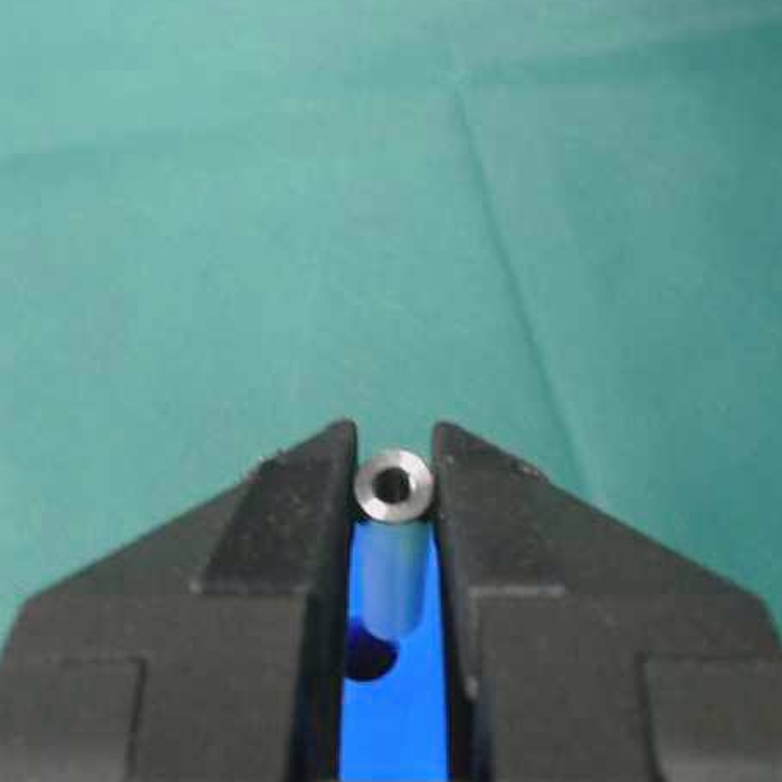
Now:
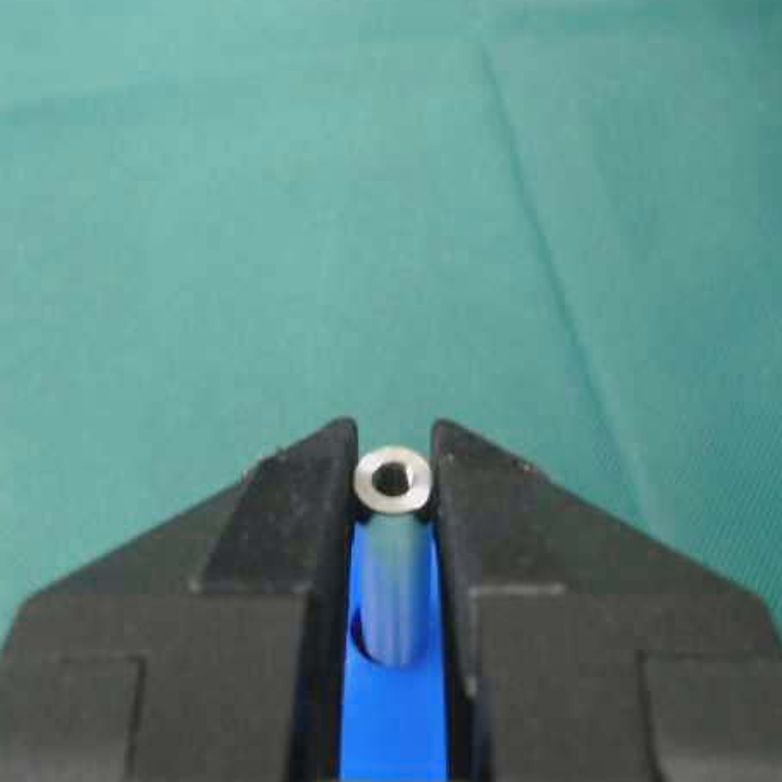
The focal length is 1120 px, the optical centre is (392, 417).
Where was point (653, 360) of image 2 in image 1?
[617, 395]
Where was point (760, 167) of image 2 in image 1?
[717, 213]
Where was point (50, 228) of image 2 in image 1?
[49, 270]
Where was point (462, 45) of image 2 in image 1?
[438, 98]
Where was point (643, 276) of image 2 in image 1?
[607, 315]
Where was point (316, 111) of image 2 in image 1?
[300, 159]
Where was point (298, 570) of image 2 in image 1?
on the gripper
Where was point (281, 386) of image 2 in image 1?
[267, 420]
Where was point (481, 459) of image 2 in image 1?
on the gripper
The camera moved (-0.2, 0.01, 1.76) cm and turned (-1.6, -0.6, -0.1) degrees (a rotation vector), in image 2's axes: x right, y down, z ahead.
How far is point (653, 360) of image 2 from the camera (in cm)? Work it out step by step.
Match in image 1: (617, 395)
Lens distortion: small
With the camera's turn undone = (617, 395) rotated by (1.6, 0.6, 0.1) degrees = (630, 364)
Shift in x = 630 - 653 = -23 px
Pixels from centre = 630 - 392 = 238 px
Depth = (focal length × move right - pixels from centre × move ahead) / shift = (1120 × (-0.2) - 238 × 1.76) / (-23) = (-224 - 418.88) / (-23) = -642.88 / (-23) = 28.0 cm
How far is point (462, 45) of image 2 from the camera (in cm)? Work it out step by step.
Match in image 1: (438, 98)
Lens distortion: small
With the camera's turn undone = (438, 98) rotated by (1.6, 0.6, 0.1) degrees = (451, 64)
Shift in y = 64 - 45 = 19 px
Pixels from centre = 64 - 417 = -353 px
Depth = (focal length × move down - pixels from centre × move ahead) / shift = (1120 × 0.01 - (-353) × 1.76) / 19 = (11.2 - (-621.28)) / 19 = 632.48 / 19 = 33.3 cm
